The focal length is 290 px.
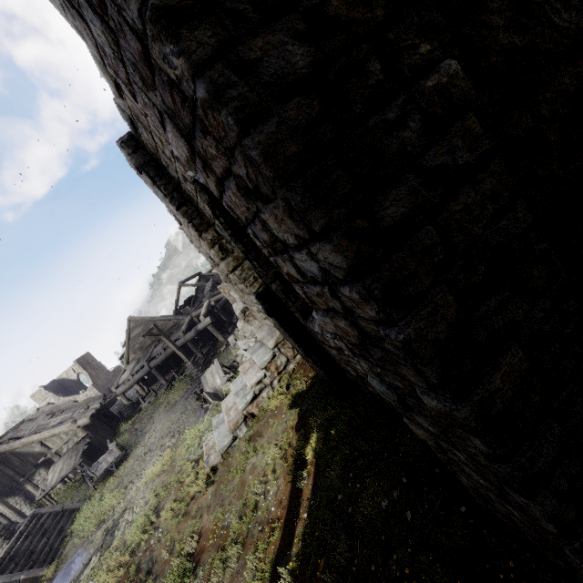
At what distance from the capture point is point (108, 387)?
4128 cm

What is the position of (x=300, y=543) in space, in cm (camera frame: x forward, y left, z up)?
(556, -17, -481)

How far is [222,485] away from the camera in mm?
8836

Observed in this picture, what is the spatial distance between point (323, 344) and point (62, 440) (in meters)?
25.2

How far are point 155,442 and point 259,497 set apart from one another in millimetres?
10967

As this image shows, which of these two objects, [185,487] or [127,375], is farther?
[127,375]

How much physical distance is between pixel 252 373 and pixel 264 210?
31.6 ft

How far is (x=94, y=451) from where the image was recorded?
72.1 ft

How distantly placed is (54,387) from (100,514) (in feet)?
127

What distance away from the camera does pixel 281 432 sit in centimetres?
843

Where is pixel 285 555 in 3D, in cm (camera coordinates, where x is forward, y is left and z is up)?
(563, 11, -509)

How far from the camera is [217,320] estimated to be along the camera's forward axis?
1059 inches

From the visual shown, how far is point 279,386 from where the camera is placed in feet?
33.9

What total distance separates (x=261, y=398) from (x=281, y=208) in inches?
382

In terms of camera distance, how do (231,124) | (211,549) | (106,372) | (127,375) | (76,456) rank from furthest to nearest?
(106,372) → (127,375) → (76,456) → (211,549) → (231,124)

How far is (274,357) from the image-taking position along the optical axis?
34.4ft

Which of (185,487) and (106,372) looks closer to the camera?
(185,487)

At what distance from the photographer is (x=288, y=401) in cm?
918

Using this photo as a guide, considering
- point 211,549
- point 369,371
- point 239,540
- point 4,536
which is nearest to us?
point 369,371

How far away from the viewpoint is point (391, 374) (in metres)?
2.46

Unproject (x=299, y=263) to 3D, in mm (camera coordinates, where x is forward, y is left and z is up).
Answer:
(2193, -58, 209)

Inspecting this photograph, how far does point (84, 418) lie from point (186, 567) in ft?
64.1

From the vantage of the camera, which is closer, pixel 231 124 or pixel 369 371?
pixel 231 124
